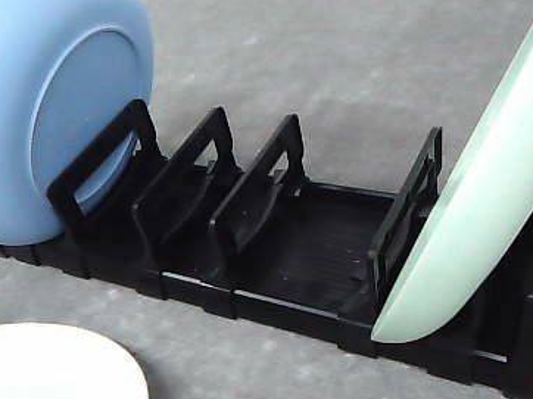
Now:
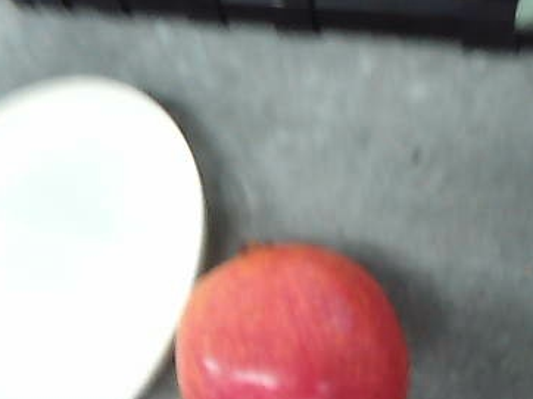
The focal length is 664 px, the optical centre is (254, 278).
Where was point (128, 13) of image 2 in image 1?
[87, 276]
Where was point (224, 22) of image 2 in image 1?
[164, 296]
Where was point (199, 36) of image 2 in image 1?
[141, 303]
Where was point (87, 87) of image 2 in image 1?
[41, 328]
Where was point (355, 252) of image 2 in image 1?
out of view
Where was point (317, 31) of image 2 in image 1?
[234, 315]
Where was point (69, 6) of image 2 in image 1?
[38, 262]
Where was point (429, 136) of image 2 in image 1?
out of view
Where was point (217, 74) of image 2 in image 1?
[150, 334]
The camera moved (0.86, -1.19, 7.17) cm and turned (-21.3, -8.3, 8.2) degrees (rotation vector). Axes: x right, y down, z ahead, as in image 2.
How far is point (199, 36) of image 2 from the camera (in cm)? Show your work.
Match in image 1: (141, 303)
Lens distortion: small
Without the rotation = (141, 303) rotated by (21.3, 8.3, -8.2) degrees = (222, 59)
Disparity in x = 222 - 199 = 23 px
Pixels from centre = 222 - 254 = -32 px
Depth = (focal length * move right - pixels from centre * move ahead) / disparity = (664 * 0.86 - (-32) * 7.17) / 23 = (571.04 - (-229.44)) / 23 = 800.48 / 23 = 34.8 cm
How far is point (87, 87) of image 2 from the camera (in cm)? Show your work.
Match in image 1: (41, 328)
Lens distortion: small
Without the rotation = (41, 328) rotated by (21.3, 8.3, -8.2) degrees = (130, 102)
Disparity in x = 130 - 87 = 43 px
Pixels from centre = 130 - 254 = -124 px
Depth = (focal length * move right - pixels from centre * move ahead) / disparity = (664 * 0.86 - (-124) * 7.17) / 43 = (571.04 - (-889.08)) / 43 = 1460.12 / 43 = 34.0 cm
